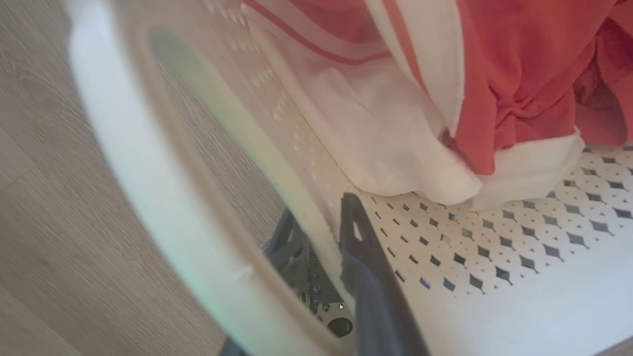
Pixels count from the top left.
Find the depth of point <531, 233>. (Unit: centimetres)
around 13.8 centimetres
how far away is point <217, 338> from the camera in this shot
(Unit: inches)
around 19.6 inches
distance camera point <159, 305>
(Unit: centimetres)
around 47.0 centimetres
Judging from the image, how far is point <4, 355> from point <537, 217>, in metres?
around 0.763 metres
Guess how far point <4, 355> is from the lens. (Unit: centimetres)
around 49.7 centimetres
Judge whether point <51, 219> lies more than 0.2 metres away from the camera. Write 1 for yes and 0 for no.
1
